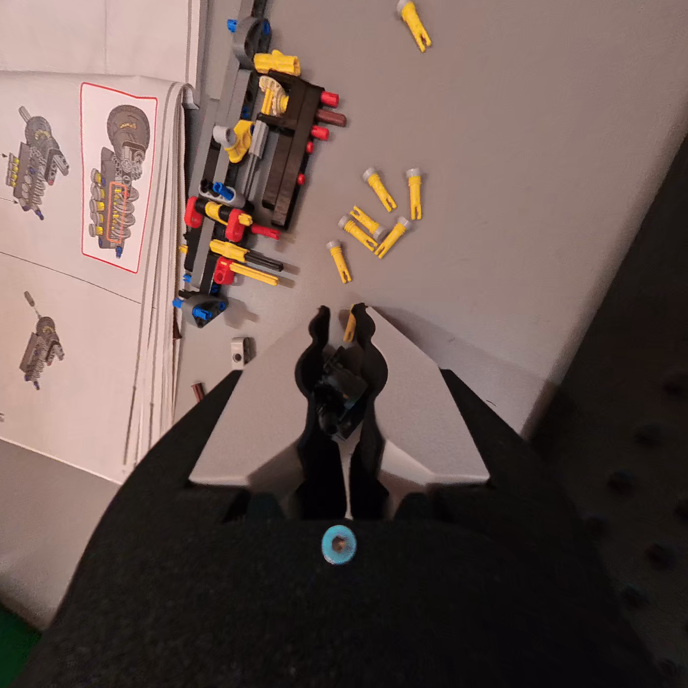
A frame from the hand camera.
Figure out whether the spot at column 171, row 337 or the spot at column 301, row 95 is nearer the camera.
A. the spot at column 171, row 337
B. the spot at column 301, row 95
B
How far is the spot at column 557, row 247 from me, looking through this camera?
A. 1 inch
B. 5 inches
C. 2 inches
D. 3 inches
B
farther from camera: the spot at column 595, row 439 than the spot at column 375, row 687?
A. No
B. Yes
B
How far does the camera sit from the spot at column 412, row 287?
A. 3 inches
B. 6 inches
B
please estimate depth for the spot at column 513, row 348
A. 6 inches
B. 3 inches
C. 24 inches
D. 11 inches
A
